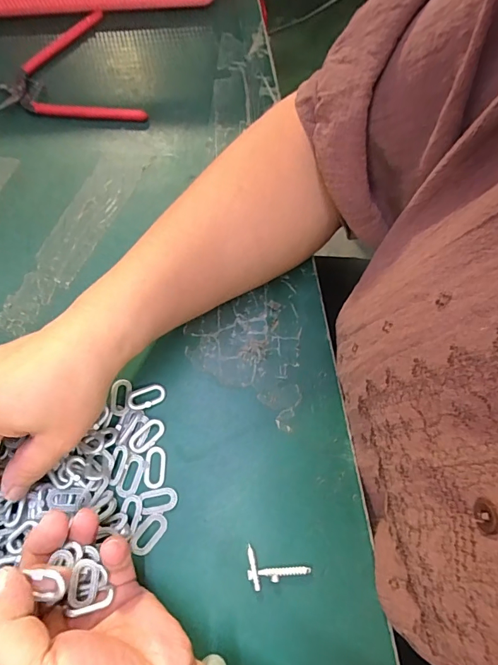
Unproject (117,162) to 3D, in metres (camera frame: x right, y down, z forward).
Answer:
(-0.115, -0.146, 0.360)

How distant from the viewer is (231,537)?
24.7 centimetres

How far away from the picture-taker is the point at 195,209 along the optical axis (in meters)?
0.255

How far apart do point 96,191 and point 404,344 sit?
0.909ft

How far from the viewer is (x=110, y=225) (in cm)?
33.6

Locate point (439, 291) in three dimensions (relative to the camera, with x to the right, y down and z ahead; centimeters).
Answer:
(8.5, -1.8, 19.1)

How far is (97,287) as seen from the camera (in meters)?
0.238

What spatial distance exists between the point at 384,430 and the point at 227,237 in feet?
0.470

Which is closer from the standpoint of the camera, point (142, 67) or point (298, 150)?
point (298, 150)

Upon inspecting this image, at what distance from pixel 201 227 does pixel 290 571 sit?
0.698ft

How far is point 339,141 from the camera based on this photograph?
23.4cm

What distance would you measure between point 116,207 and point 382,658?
1.188ft

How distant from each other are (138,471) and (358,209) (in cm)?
21.3

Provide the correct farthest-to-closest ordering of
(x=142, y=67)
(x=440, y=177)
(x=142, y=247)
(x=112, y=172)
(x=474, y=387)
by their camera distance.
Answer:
1. (x=142, y=67)
2. (x=112, y=172)
3. (x=142, y=247)
4. (x=440, y=177)
5. (x=474, y=387)

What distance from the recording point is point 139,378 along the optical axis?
286 mm

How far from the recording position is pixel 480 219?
0.590 feet

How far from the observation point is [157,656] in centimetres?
17.6

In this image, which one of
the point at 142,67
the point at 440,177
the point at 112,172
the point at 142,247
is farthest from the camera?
the point at 142,67

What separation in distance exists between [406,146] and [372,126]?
2.2 centimetres

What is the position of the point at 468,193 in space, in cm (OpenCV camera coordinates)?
(10.2, -6.4, 20.2)

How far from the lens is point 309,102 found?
0.260 metres

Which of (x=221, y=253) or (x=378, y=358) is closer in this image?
(x=378, y=358)

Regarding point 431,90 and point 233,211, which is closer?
point 431,90
